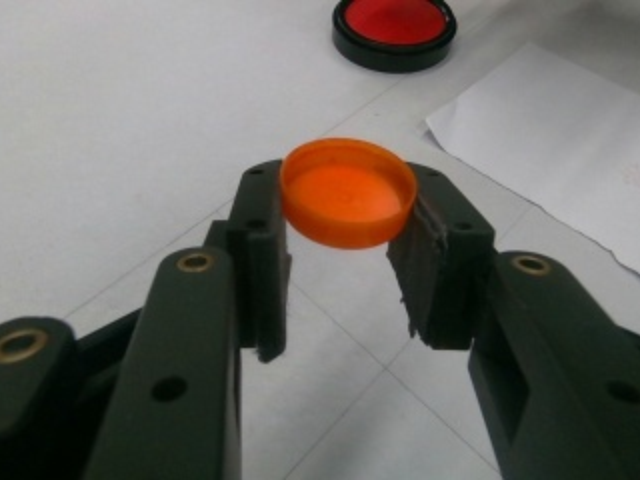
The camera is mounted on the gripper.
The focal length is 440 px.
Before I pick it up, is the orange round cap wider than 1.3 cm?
Yep
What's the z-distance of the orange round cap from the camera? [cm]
10.4 cm
